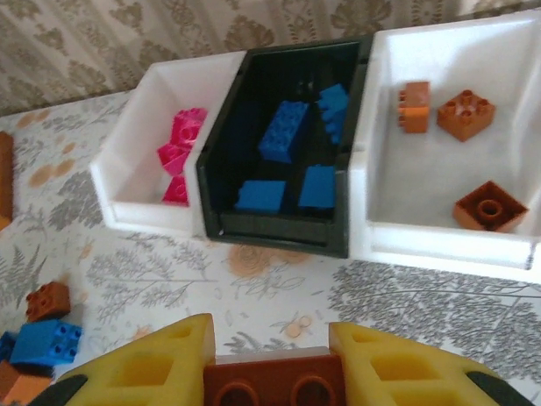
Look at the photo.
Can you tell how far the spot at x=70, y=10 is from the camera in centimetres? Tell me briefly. The spot at x=70, y=10 sits 44.5 centimetres from the camera.
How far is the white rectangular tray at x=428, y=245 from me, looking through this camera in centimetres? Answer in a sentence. Seen from the camera, the white rectangular tray at x=428, y=245 lies at a depth of 21.7 centimetres.
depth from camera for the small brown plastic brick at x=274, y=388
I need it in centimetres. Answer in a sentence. The depth of the small brown plastic brick at x=274, y=388 is 7.4 centimetres.
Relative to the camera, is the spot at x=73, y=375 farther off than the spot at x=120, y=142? No.
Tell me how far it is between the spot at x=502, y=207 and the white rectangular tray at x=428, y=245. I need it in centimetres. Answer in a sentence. Measured point to point, the spot at x=502, y=207 and the white rectangular tray at x=428, y=245 are 6.6 centimetres apart.
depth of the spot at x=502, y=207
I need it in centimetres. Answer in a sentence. In this image, the depth of the spot at x=502, y=207 is roughly 23.2 centimetres.
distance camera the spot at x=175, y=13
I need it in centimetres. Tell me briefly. The spot at x=175, y=13 is at a depth of 42.8 centimetres.
